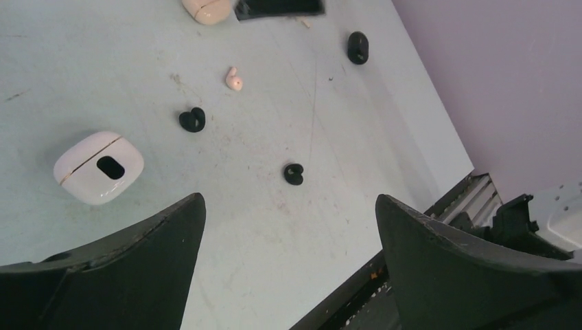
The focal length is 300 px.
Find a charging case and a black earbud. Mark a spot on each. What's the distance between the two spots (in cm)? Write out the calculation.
Charging case: at (99, 166), depth: about 20.7 cm
Black earbud: at (193, 119), depth: about 27.6 cm
Gap in the image plane: about 6.1 cm
Depth gap = 27.6 - 20.7 = 6.9 cm
Straight-line distance = sqrt(gap in the image plane^2 + depth gap^2) = sqrt(6.1^2 + 6.9^2) = 9.2 cm
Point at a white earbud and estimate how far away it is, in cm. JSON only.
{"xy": [233, 79], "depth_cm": 32.1}
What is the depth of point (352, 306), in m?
0.34
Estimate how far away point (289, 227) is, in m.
0.32
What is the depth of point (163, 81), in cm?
28.3
